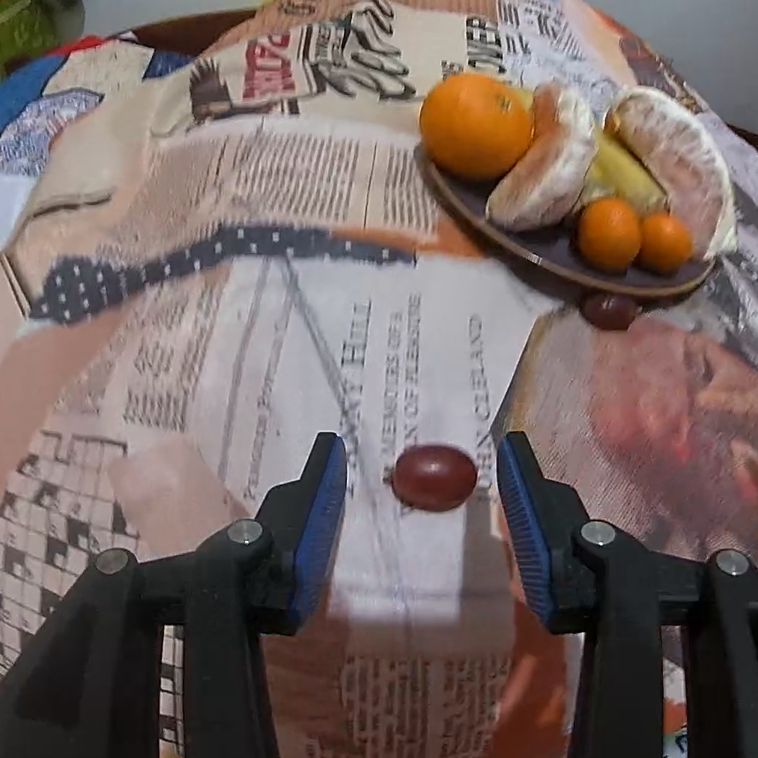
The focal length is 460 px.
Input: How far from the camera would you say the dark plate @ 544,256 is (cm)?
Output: 21.9 centimeters.
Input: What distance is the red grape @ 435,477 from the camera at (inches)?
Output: 5.4 inches.
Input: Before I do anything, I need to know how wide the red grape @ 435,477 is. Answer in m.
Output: 0.028 meters.
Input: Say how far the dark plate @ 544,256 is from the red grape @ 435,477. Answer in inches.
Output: 5.0 inches.
